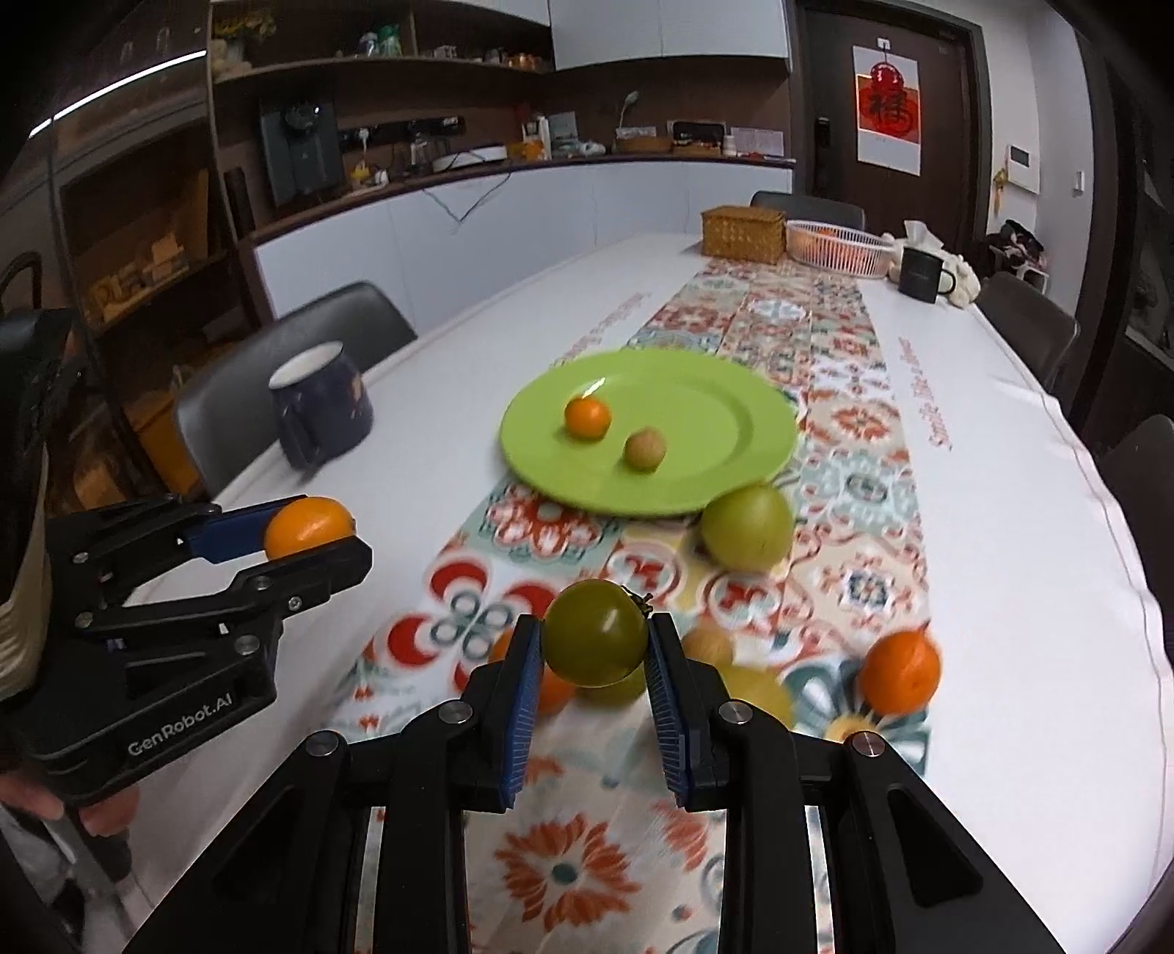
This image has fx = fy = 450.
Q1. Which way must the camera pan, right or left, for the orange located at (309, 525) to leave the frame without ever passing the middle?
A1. right

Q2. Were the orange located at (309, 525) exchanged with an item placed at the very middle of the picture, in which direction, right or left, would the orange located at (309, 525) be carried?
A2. right

